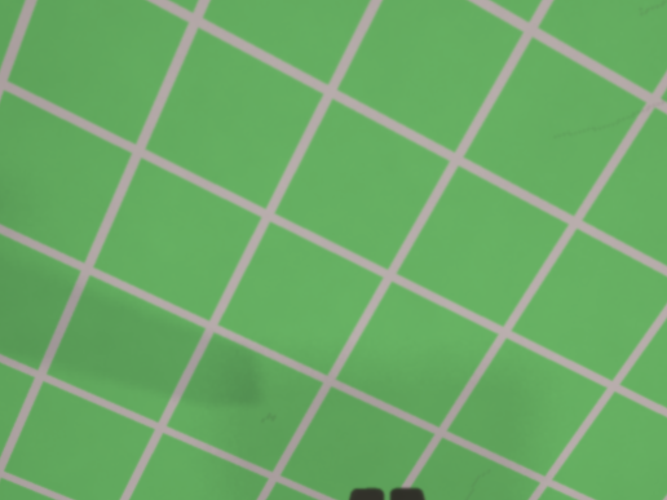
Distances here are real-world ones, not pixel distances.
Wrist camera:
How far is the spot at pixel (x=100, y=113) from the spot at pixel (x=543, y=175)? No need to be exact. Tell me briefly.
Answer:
It's about 9 centimeters.
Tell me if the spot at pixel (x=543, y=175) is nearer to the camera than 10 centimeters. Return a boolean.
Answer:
False
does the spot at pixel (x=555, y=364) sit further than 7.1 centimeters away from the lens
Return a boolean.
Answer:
True
